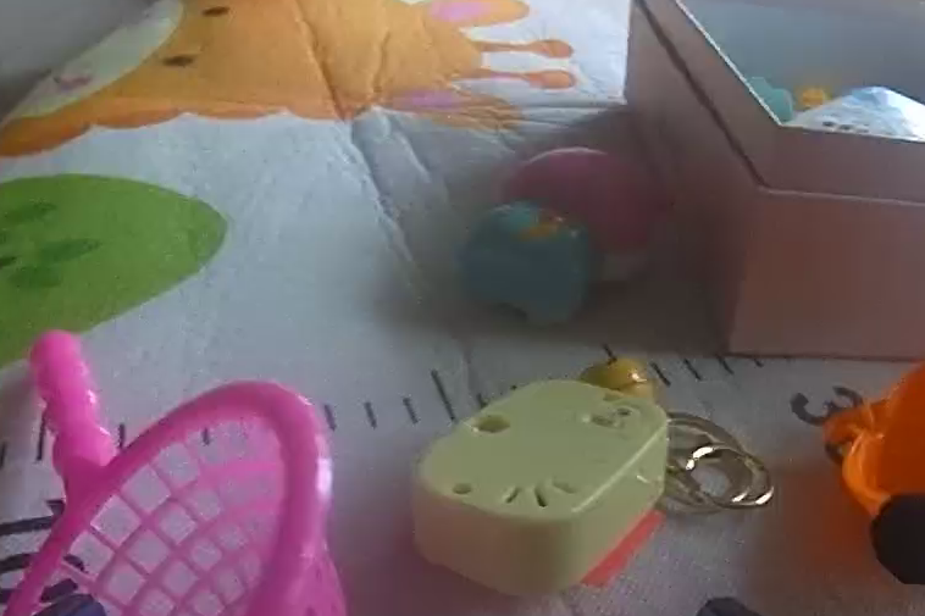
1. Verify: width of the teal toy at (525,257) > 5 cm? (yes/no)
no
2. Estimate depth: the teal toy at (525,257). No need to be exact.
25 cm
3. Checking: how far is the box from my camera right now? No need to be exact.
22 cm
